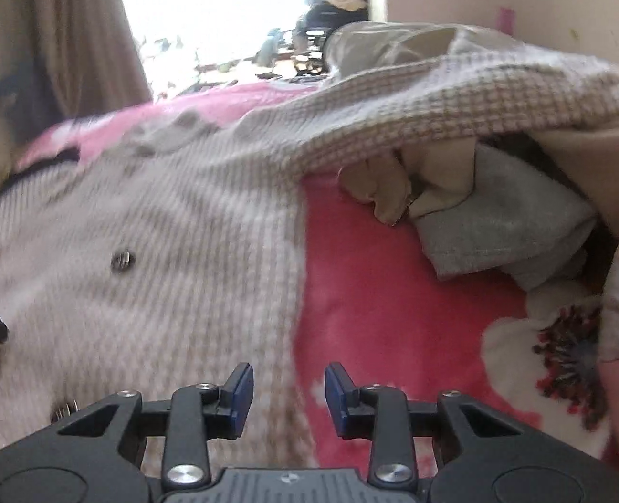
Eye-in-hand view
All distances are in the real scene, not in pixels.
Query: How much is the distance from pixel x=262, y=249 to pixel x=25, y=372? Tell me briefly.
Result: Straight-line distance, pixel x=262, y=249 to pixel x=25, y=372: 26 cm.
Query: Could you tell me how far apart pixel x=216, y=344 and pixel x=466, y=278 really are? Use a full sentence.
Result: The real-world distance between pixel x=216, y=344 and pixel x=466, y=278 is approximately 23 cm.
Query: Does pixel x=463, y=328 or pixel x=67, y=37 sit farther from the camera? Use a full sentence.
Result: Seen from the camera, of pixel x=463, y=328 and pixel x=67, y=37 the further one is pixel x=67, y=37.
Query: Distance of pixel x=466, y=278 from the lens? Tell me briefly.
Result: Measured from the camera, pixel x=466, y=278 is 31 cm away.
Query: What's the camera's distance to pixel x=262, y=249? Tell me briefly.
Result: Pixel x=262, y=249 appears at a camera distance of 32 cm.
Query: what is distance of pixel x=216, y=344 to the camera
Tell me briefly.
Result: The distance from the camera to pixel x=216, y=344 is 24 cm.
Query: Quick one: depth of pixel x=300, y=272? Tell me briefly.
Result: In camera coordinates, pixel x=300, y=272 has a depth of 30 cm.
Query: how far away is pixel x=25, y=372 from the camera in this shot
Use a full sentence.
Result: In this image, the depth of pixel x=25, y=372 is roughly 23 cm.
